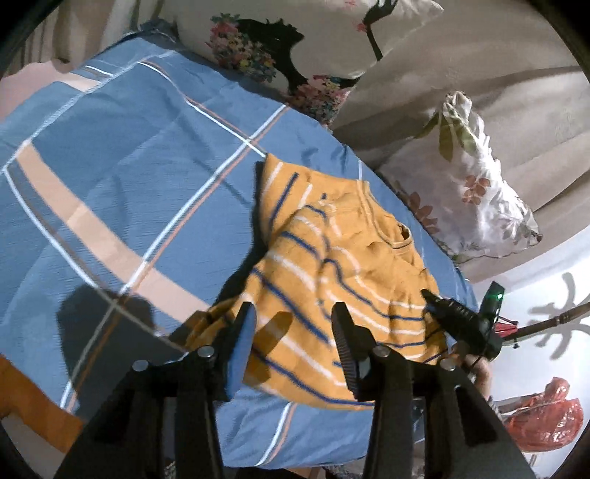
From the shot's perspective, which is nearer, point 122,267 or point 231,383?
point 231,383

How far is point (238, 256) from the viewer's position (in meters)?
0.205

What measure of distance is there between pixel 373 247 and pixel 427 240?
300 mm

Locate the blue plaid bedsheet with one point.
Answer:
(129, 166)

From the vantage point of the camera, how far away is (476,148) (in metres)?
0.272

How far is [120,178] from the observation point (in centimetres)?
15.3

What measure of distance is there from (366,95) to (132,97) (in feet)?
1.236

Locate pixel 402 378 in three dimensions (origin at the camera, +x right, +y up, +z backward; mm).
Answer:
(36, -44, -60)

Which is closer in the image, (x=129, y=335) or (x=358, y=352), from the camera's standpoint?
(x=358, y=352)

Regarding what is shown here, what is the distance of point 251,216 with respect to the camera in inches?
8.90

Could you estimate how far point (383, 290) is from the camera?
26.6 centimetres

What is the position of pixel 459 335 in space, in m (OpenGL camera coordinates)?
(0.244, -0.130, -0.251)

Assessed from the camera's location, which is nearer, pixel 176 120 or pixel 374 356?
pixel 374 356

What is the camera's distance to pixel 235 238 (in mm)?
208

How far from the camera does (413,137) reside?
34.3 centimetres

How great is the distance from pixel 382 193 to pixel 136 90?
1.454 feet

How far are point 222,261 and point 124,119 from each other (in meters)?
0.194

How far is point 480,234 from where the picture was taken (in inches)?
16.28
